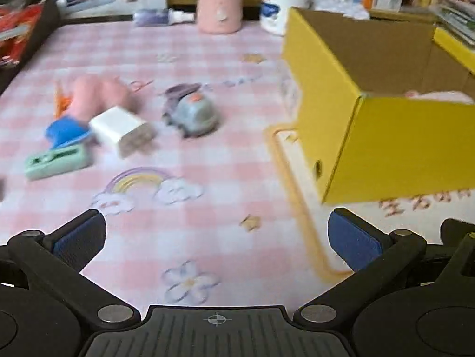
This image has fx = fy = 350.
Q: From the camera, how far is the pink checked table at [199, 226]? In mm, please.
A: I'd say 284 millimetres.
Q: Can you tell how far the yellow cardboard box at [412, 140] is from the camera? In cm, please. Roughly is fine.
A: It's about 27 centimetres away.
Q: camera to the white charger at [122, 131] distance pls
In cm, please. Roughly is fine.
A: That's 34 centimetres.
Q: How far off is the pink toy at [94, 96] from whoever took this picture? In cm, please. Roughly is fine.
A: Depth: 37 centimetres.
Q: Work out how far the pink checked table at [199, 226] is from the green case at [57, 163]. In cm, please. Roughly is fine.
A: Straight line: 15 centimetres.
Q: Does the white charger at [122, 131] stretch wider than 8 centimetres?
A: No
